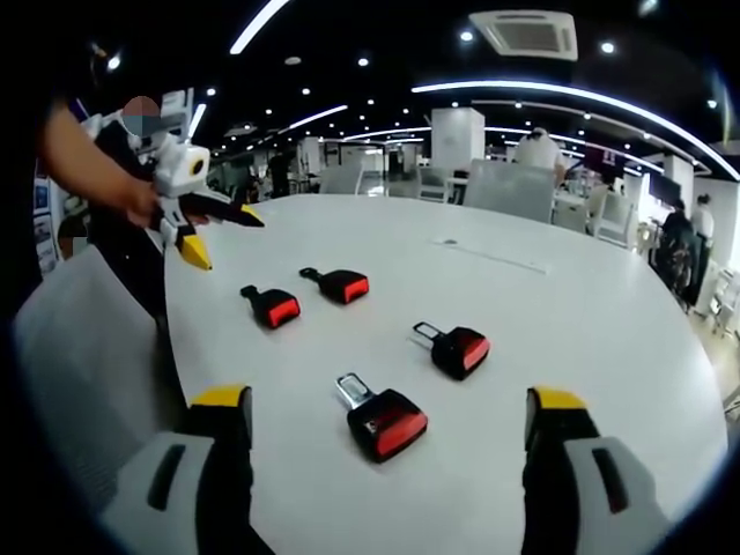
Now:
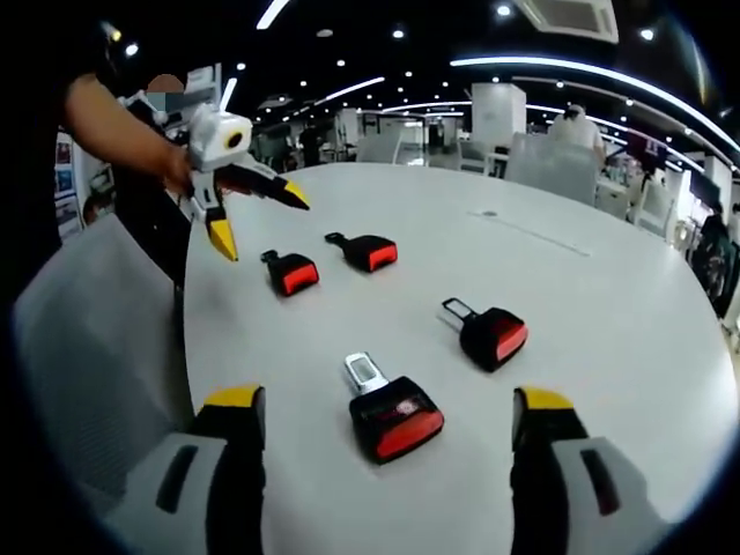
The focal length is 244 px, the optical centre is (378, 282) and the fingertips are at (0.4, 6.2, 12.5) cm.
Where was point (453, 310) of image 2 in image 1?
[423, 332]
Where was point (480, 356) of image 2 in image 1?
[450, 368]
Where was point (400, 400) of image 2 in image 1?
[390, 407]
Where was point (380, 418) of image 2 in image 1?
[375, 423]
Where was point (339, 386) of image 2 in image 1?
[333, 404]
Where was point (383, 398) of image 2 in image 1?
[375, 407]
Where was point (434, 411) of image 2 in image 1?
[419, 413]
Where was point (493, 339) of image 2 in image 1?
[459, 353]
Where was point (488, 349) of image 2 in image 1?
[456, 362]
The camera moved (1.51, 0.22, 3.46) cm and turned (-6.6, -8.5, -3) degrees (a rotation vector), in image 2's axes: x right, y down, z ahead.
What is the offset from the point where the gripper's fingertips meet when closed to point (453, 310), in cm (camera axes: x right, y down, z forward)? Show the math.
In image 1: (423, 332)
Lens distortion: small
With the camera's turn undone = (423, 332) rotated by (6.6, 8.5, 3) degrees = (459, 308)
Shift in x = 459 - 453 = 6 px, too small to triangulate
Depth by eye ≈ 23.1 cm
Right of the camera ≈ 7.4 cm
Down from the camera ≈ 2.7 cm
From the fingertips = (right, down, depth) - fingertips = (7.4, 2.7, 23.1) - (0.4, 6.2, 12.5) = (7.0, -3.5, 10.6) cm
Would the fingertips close on that exact spot? no
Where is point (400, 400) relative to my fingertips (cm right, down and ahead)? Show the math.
In image 1: (390, 407)
Lens distortion: too large to triangulate
Depth by eye ≈ 13.8 cm
Right of the camera ≈ 1.3 cm
Down from the camera ≈ 7.3 cm
From the fingertips = (right, down, depth) - fingertips = (1.3, 7.3, 13.8) - (0.4, 6.2, 12.5) = (0.9, 1.1, 1.3) cm
Would the fingertips close on that exact spot? maybe
